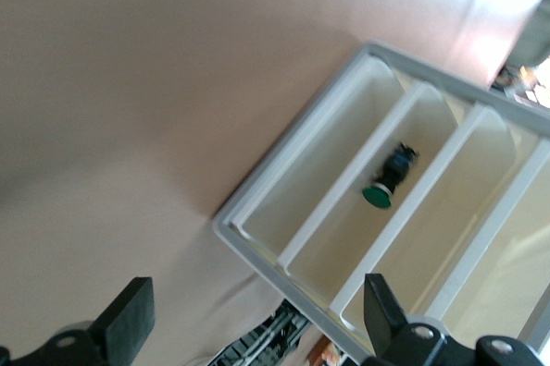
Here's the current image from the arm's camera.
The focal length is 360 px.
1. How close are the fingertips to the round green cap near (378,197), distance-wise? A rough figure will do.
30cm
